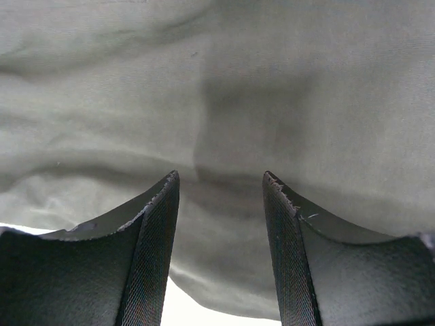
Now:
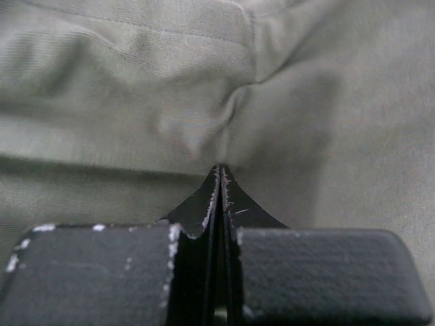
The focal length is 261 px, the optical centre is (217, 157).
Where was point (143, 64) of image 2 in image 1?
out of view
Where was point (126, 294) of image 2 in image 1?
out of view
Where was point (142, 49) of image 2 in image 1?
out of view
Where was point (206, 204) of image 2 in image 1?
on the gripper
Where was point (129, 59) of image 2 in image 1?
out of view
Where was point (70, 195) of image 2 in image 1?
out of view
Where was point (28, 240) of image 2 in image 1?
out of view
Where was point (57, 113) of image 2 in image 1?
out of view
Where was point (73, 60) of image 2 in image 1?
out of view
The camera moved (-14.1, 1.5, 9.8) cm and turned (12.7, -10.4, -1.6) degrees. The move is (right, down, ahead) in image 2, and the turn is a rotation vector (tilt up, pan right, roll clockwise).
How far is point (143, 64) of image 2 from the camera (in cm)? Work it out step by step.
In image 1: out of view, so can't triangulate
Depth by eye ≈ 16.5 cm
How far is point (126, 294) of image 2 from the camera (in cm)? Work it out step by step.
In image 1: out of view, so can't triangulate
Depth by eye ≈ 3.1 cm
